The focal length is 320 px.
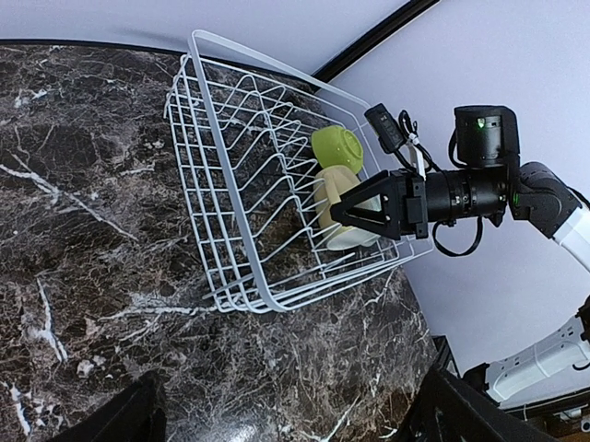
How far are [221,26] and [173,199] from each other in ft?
1.082

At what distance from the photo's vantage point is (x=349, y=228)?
41.0 centimetres

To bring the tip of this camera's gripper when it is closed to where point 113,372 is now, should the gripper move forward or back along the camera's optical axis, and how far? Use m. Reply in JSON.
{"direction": "forward", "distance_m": 0.127}

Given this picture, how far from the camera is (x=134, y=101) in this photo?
0.343 meters

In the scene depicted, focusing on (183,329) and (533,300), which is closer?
(183,329)

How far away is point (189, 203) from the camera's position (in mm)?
345

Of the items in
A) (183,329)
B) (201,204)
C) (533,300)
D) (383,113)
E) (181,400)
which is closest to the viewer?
(181,400)

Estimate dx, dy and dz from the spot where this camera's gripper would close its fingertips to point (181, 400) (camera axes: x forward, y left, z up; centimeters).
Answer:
(15.6, 10.0, -11.0)

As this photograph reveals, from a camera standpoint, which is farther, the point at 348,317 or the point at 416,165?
the point at 348,317

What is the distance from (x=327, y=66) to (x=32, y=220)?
72.2 centimetres

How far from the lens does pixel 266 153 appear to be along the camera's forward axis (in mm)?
483

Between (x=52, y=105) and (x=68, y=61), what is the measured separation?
78 millimetres

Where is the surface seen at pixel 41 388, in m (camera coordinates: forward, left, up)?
(0.170, 0.192, -0.129)

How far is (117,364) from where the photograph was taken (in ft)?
0.737

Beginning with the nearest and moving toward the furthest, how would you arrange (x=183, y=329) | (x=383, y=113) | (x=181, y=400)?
(x=181, y=400), (x=183, y=329), (x=383, y=113)

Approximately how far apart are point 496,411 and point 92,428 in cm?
9.9

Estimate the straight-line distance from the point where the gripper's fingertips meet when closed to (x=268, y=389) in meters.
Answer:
0.260

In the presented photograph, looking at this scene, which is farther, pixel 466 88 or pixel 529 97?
pixel 466 88

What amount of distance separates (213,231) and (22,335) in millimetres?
231

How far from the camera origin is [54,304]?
8.15 inches

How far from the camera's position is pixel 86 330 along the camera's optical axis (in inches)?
8.60

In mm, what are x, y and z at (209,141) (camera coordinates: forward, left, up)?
(408, 104, 109)

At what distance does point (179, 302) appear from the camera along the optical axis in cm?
29.2

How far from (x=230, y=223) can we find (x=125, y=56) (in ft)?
0.911

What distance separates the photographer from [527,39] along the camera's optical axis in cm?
44.3

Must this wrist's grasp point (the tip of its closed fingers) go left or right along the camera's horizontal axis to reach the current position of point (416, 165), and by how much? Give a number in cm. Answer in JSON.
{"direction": "right", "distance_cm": 13.4}

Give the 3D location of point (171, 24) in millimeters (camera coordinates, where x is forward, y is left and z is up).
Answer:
(400, 180, 306)
